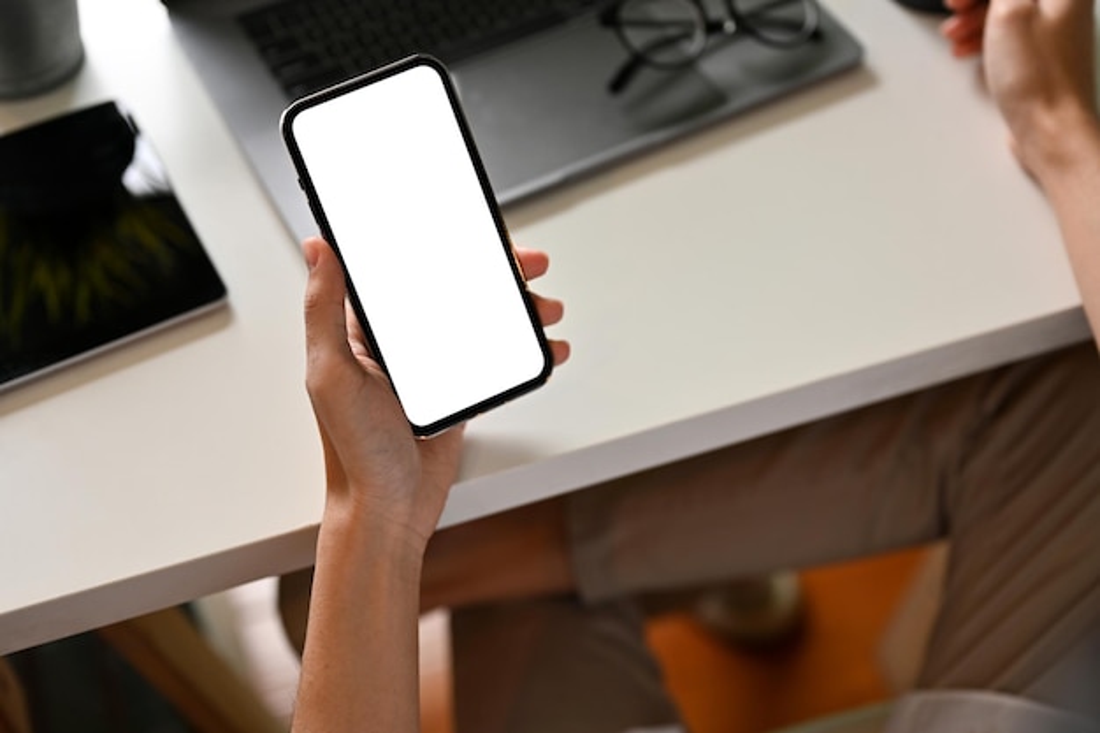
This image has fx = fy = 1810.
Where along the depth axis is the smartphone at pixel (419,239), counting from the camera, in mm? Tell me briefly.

The estimated depth of the smartphone at pixel (419,239) from the camera is 745 millimetres.

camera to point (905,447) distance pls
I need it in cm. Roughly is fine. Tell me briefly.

Point (905,447) appears at a camera distance of 91 centimetres.

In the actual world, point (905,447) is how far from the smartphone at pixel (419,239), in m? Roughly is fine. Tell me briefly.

The real-world distance between point (905,447) and the smartphone at pixel (419,239) is approximately 0.30 metres.

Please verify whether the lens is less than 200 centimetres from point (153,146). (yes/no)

yes

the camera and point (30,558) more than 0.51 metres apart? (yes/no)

yes

